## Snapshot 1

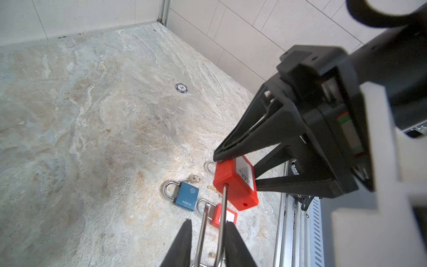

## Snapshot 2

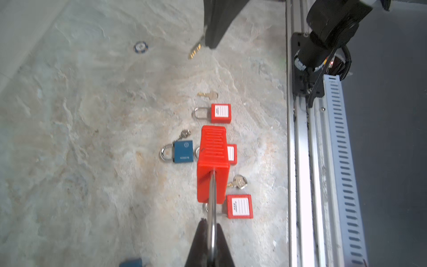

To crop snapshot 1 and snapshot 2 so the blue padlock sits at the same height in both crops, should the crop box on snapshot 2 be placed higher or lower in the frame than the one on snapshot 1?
higher
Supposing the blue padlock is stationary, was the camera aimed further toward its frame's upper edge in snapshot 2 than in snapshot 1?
no
